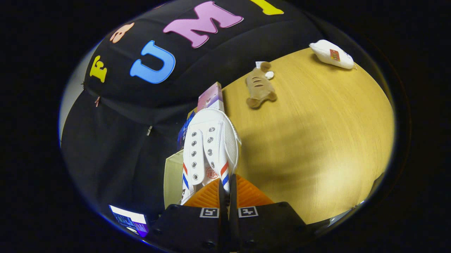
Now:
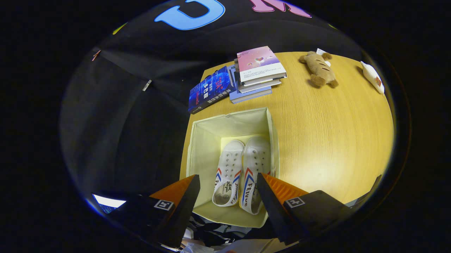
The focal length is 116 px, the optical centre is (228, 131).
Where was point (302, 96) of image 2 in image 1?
[244, 122]
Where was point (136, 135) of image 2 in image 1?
[147, 170]
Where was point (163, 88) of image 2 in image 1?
[163, 131]
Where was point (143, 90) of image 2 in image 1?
[147, 134]
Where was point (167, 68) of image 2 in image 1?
[161, 115]
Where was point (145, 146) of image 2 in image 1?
[155, 178]
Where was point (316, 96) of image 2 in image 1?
[255, 119]
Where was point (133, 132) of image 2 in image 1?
[145, 167]
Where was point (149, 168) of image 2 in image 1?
[160, 194]
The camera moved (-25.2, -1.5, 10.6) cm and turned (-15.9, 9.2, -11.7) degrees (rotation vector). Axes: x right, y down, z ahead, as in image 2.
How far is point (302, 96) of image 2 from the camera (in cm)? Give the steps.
Same point in image 1: (244, 122)
Lens distortion: too large to triangulate
Depth ~ 33.4 cm
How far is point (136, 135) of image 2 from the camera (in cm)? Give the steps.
Same point in image 1: (147, 170)
Lens distortion: too large to triangulate
Depth ~ 61.0 cm
